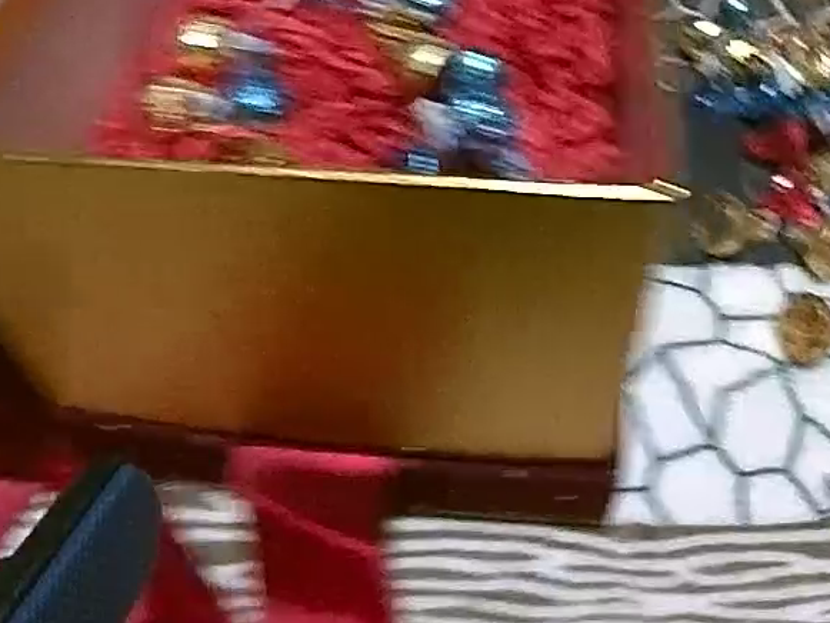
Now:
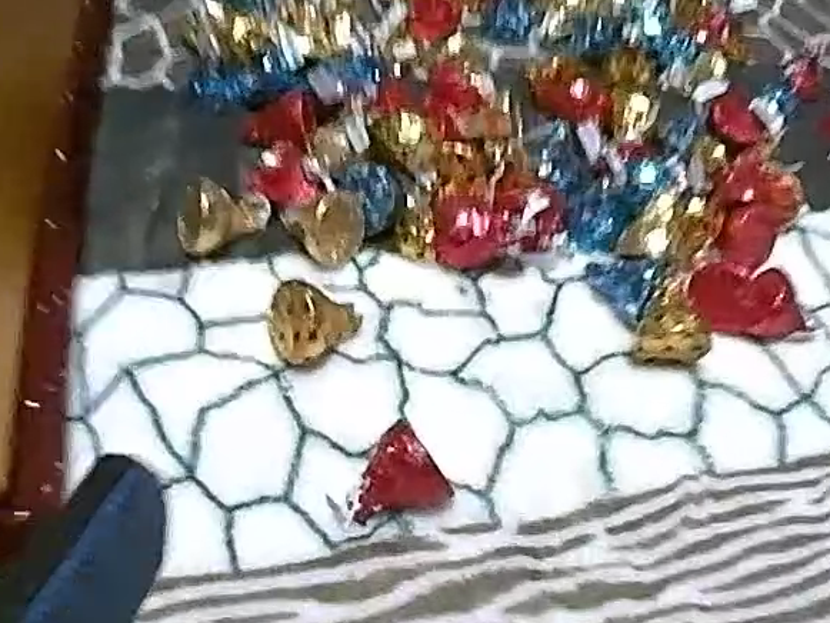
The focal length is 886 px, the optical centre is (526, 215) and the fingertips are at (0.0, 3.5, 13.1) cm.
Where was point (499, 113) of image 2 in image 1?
out of view
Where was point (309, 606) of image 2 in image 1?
[798, 558]
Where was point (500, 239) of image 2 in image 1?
out of view
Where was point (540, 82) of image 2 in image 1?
out of view
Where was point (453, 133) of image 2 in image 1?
out of view
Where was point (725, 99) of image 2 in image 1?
out of view
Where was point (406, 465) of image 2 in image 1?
out of view
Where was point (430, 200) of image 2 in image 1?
out of view
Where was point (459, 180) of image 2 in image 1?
out of view
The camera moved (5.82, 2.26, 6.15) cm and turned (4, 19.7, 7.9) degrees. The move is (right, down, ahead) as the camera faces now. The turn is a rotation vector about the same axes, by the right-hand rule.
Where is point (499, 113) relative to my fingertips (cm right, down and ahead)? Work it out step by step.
Match in image 1: out of view, so can't triangulate
Depth ≈ 30.0 cm
Right of the camera = (x - centre x) · depth / focal length = (499 - 526) · 30.0 / 886 = -0.9 cm
Down from the camera = (y - centre y) · depth / focal length = (113 - 215) · 30.0 / 886 = -3.5 cm
Offset = (right, down, depth) - fingertips = (-0.9, -3.5, 30.0) - (0.0, 3.5, 13.1) = (-0.9, -7.0, 16.9) cm
Between the fingers? no
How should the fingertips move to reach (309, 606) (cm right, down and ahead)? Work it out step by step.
Match in image 1: (798, 558)
Lens distortion: too large to triangulate
Depth ≈ 17.8 cm
Right of the camera ≈ -4.8 cm
Down from the camera ≈ 8.6 cm
Offset = (right, down, depth) - fingertips = (-4.8, 8.6, 17.8) - (0.0, 3.5, 13.1) = (-4.8, 5.1, 4.7) cm
Between the fingers? no
